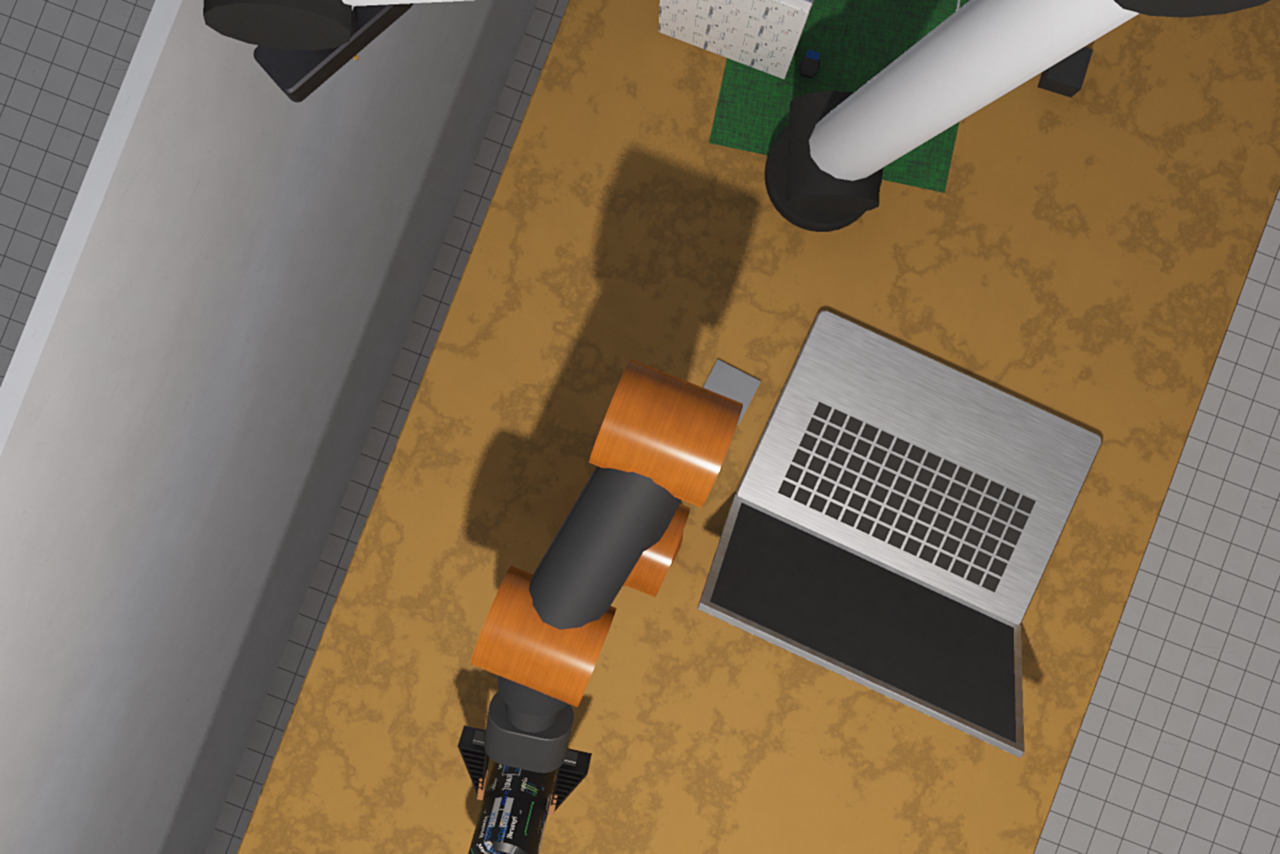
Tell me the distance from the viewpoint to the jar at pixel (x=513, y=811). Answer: That's 1.37m.
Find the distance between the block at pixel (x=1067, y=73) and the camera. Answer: Looks like 1.50m.
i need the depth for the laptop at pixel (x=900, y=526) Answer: That's 1.51m.
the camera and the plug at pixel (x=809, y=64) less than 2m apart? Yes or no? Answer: Yes
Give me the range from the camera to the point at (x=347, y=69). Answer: That's 1.57m.
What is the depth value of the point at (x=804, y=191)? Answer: Estimated at 1.39m.
